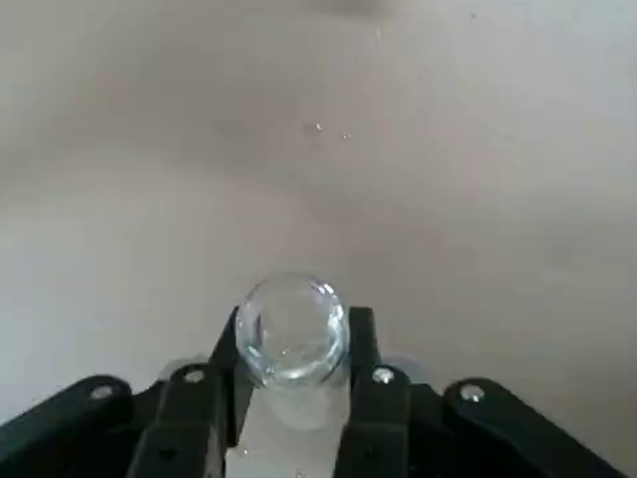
[request] How wide do my fingers need to spread to hold the tiny sample vial near (293, 333)? Report lengths in cm. Reply in plain English.
[reply] My estimate is 2.9 cm.
